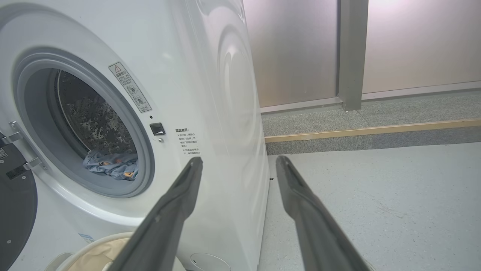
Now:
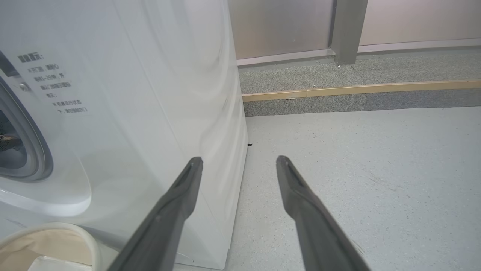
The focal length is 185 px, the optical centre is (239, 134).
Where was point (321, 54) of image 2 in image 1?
[330, 101]
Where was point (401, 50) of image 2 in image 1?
[402, 95]
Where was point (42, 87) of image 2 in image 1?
[181, 142]
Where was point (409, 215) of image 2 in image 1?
[414, 238]
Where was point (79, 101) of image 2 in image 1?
[197, 149]
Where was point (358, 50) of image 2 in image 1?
[362, 98]
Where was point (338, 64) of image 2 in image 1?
[345, 110]
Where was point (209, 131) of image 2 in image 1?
[246, 165]
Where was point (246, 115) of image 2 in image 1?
[268, 153]
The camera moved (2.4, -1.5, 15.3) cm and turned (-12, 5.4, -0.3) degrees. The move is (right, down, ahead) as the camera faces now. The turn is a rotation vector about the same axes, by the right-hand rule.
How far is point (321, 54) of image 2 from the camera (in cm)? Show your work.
Match in image 1: (330, 101)
Lens distortion: small
Without the rotation = (330, 101) rotated by (12, -5.4, 0.3) degrees = (314, 62)
Shift in y = 62 − 54 = 8 px, too small to triangulate
Depth by eye ≈ 92.1 cm
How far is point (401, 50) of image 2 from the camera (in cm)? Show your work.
Match in image 1: (402, 95)
Lens distortion: too large to triangulate
Depth by eye ≈ 86.9 cm
